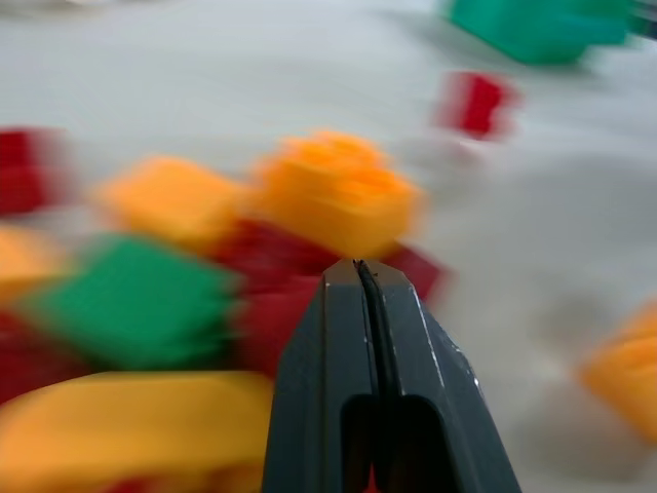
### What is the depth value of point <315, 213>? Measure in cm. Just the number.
14.0

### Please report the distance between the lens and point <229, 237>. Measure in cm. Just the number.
14.1

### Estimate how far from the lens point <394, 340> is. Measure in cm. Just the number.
6.5

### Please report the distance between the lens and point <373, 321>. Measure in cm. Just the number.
7.0

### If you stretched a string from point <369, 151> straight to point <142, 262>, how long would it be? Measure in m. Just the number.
0.089

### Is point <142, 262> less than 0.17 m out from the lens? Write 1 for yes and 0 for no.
1

